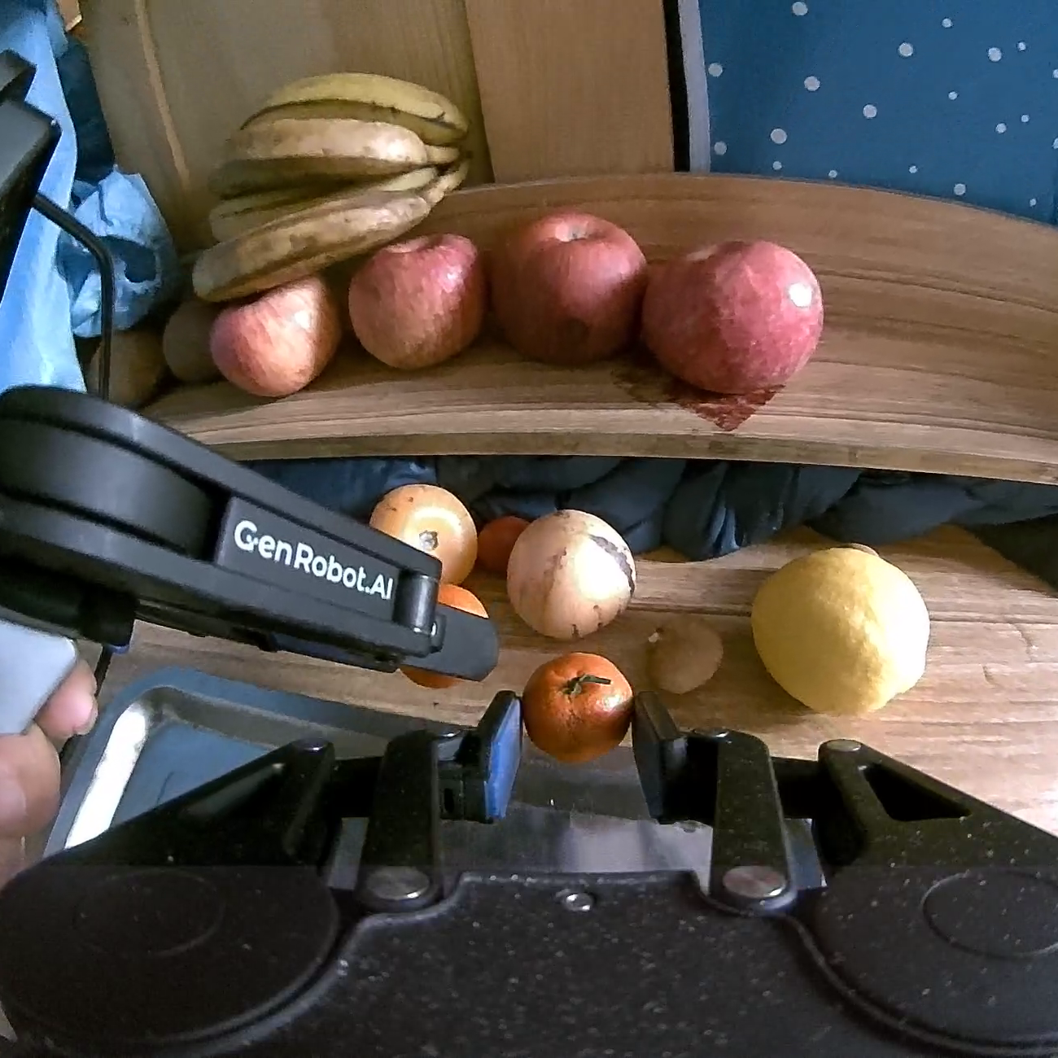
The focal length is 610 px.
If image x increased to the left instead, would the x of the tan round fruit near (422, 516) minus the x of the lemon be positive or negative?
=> positive
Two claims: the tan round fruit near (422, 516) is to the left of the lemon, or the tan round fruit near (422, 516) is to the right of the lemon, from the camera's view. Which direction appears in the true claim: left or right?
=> left
